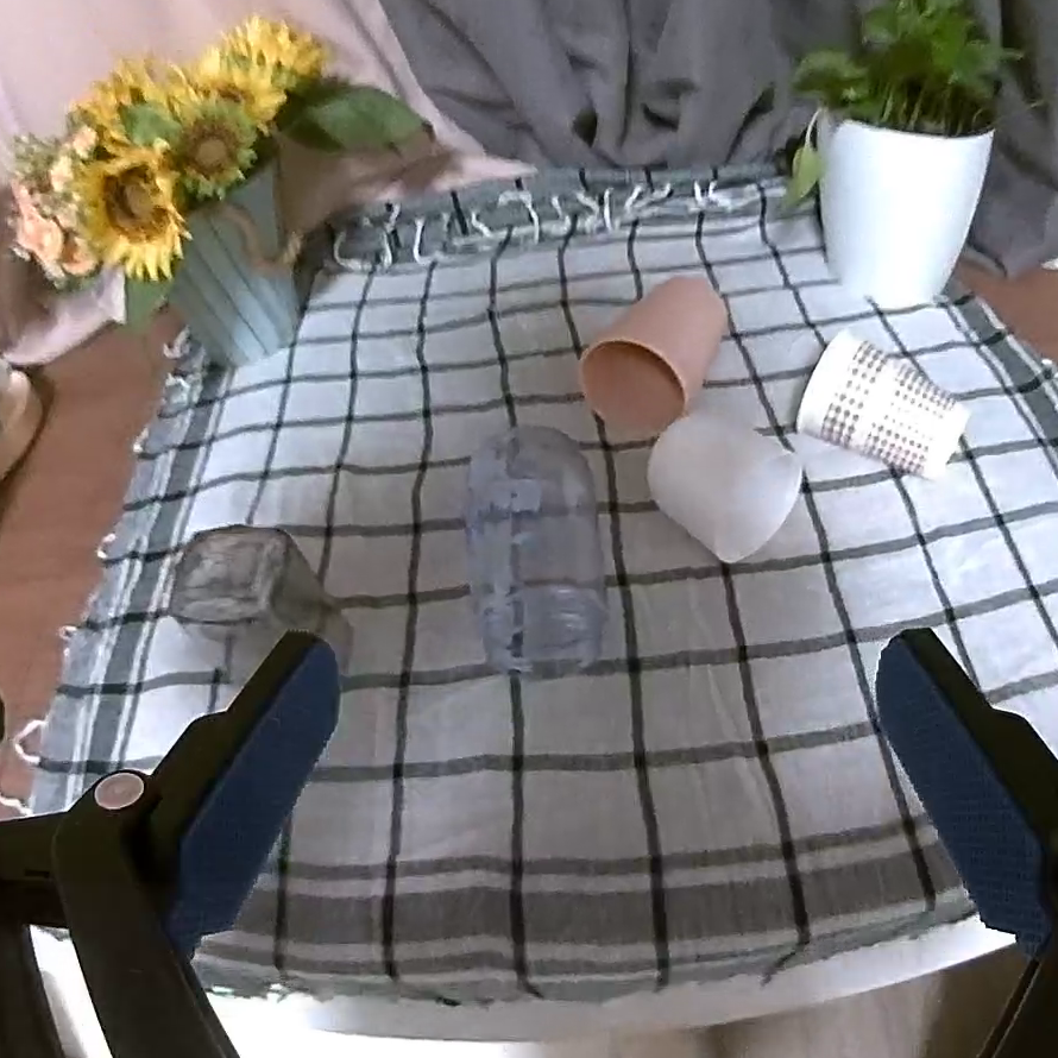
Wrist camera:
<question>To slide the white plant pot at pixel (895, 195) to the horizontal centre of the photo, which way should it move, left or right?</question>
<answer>Left.</answer>
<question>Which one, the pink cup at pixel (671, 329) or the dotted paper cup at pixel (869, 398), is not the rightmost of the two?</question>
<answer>The pink cup.</answer>
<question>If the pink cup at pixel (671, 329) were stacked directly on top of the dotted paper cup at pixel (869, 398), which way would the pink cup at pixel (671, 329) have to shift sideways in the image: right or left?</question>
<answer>Right.</answer>
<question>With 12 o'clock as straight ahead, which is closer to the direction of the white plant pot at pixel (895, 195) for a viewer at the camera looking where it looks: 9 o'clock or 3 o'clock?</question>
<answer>3 o'clock.</answer>
